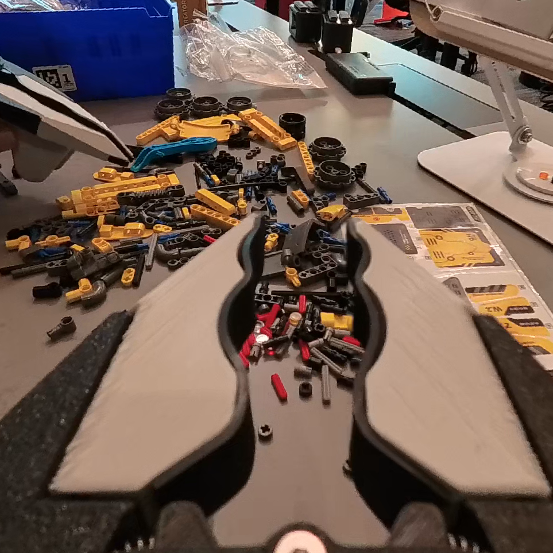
1. Out of the surface at column 318, row 463 and the surface at column 434, row 162, which is closer in? Reply in plain English.
Of the surface at column 434, row 162 and the surface at column 318, row 463, the one nearer the lens is the surface at column 318, row 463.
2. Out of the surface at column 17, row 234 and the surface at column 207, row 132, which is closer in? Reply in plain English.
Of the surface at column 207, row 132 and the surface at column 17, row 234, the one nearer the lens is the surface at column 17, row 234.
3. Out of the surface at column 133, row 192 and the surface at column 313, row 224, which is closer in? Reply in plain English.
Of the surface at column 313, row 224 and the surface at column 133, row 192, the one nearer the lens is the surface at column 313, row 224.
4. How far does the surface at column 456, row 41 lie from the point of view of this shot? Reply in plain English.
From where the picture was taken, the surface at column 456, row 41 is about 37.7 cm away.
5. How long would a straight line from the surface at column 318, row 463 to the surface at column 434, row 162 be? Reply in plain English.
In the real scene, the surface at column 318, row 463 and the surface at column 434, row 162 are separated by 35.1 cm, point to point.
